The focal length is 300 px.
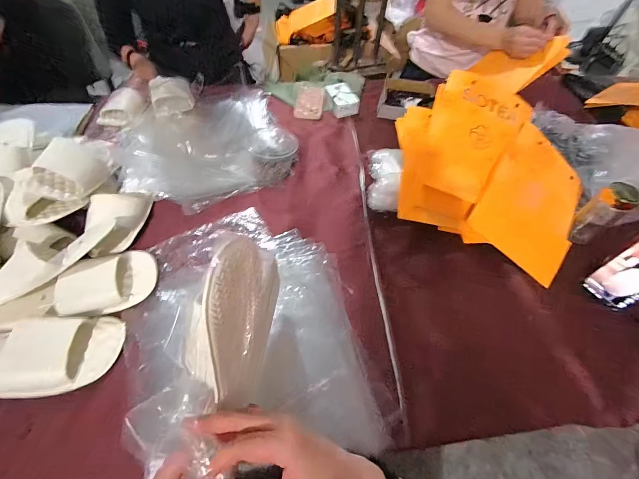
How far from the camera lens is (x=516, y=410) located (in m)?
0.432

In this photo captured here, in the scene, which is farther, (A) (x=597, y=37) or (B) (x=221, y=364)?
(A) (x=597, y=37)

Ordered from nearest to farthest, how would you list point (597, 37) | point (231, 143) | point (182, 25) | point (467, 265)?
point (467, 265)
point (231, 143)
point (182, 25)
point (597, 37)

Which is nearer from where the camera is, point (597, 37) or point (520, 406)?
point (520, 406)

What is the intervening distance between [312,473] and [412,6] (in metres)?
2.765

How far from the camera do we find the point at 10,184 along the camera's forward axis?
1.861ft

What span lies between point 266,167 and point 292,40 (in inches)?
47.95

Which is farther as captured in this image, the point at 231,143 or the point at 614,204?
the point at 231,143

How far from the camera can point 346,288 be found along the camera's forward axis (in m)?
0.556

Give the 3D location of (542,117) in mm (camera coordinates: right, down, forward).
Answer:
(587, -320, 794)

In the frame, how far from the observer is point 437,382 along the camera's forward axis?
1.523ft

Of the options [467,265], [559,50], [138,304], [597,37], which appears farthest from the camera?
[597,37]

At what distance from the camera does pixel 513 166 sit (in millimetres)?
600

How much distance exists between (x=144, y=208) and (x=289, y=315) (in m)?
0.393

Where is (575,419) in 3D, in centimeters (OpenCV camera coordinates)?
(36.0, 25.4, 42.6)

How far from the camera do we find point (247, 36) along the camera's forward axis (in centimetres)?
125.2

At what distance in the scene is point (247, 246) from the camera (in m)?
0.312

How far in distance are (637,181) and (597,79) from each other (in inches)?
61.36

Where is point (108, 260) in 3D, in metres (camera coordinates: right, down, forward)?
(-0.373, 0.037, 0.534)

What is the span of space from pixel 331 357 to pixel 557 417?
1.080 ft

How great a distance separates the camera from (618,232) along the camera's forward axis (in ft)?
2.148

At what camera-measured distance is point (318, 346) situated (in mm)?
496

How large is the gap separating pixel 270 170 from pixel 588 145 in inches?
29.45
